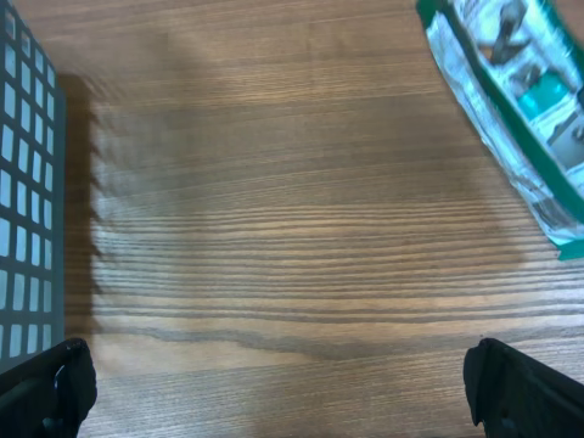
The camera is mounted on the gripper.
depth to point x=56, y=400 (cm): 7.9
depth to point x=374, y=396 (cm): 35.8
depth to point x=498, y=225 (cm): 39.9
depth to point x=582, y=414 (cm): 6.3
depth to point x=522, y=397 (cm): 7.8
